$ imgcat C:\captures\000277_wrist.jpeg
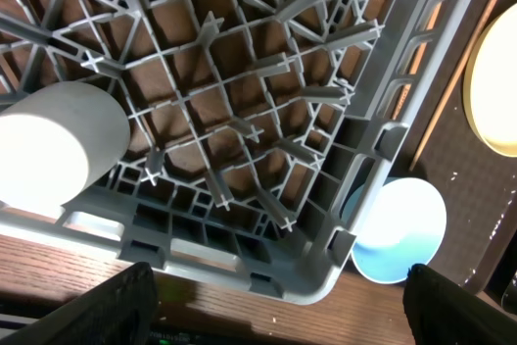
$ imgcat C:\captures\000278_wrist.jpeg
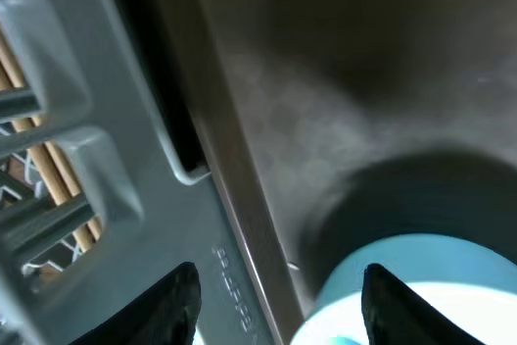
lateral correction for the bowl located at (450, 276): Right 0.057 metres.
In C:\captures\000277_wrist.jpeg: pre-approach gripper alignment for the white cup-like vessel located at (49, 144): Left 0.125 metres and up 0.008 metres.
